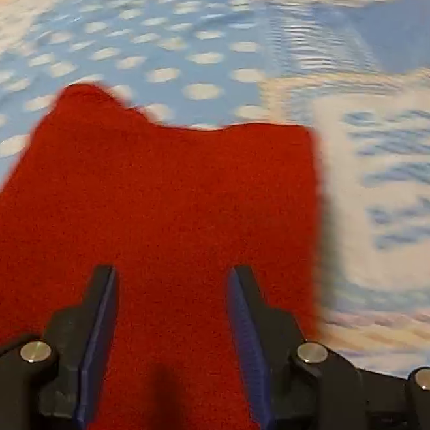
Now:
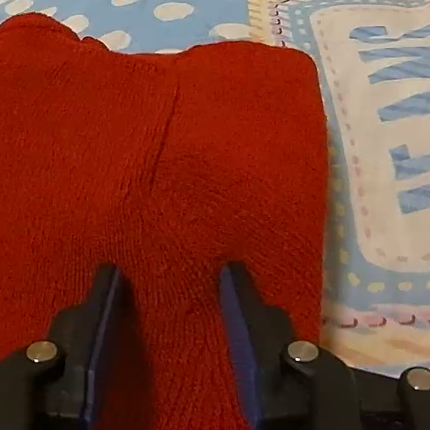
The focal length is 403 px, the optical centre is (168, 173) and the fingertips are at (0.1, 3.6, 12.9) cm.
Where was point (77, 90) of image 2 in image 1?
[128, 153]
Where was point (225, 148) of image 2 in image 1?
[244, 202]
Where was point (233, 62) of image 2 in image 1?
[252, 138]
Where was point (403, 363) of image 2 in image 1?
[378, 349]
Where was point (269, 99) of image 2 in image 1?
[279, 167]
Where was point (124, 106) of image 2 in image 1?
[167, 168]
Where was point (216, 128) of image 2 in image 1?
[238, 187]
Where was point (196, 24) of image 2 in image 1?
[220, 104]
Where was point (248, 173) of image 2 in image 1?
[261, 220]
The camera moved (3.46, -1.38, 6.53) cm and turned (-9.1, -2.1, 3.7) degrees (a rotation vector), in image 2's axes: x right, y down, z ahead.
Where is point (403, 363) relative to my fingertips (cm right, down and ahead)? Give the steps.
Same point in image 1: (378, 349)
Lens distortion: noticeable, but triangulation still works here
Without the rotation = (378, 349) rotated by (9.1, 2.1, -3.7) degrees = (394, 266)
Disparity in y = 266 - 363 = -97 px
Pixels from centre = 266 - 173 = 93 px
Depth = (focal length * move down - pixels from centre * move ahead) / disparity = (403 * (-1.38) - 93 * 6.53) / (-97) = (-556.14 - 607.29) / (-97) = -1163.43 / (-97) = 12.0 cm
Right of the camera: about 8.8 cm
Down from the camera: about 7.1 cm
Offset = (right, down, depth) - fingertips = (8.8, 7.1, 12.0) - (0.1, 3.6, 12.9) = (8.7, 3.5, -0.9) cm
Would the fingertips close on that exact spot? no
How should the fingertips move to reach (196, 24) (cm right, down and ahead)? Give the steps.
Same point in image 1: (220, 104)
Lens distortion: small
Without the rotation = (220, 104) rotated by (9.1, 2.1, -3.7) degrees = (231, 31)
Disparity in x = 231 - 196 = 35 px
Pixels from centre = 231 - 168 = 63 px
Depth = (focal length * move right - pixels from centre * move ahead) / disparity = (403 * 3.46 - 63 * 6.53) / 35 = (1394.38 - 411.39) / 35 = 982.99 / 35 = 28.1 cm
Right of the camera: about 2.0 cm
Down from the camera: about -10.9 cm
Offset = (right, down, depth) - fingertips = (2.0, -10.9, 28.1) - (0.1, 3.6, 12.9) = (1.9, -14.5, 15.2) cm
Would the fingertips close on that exact spot? no
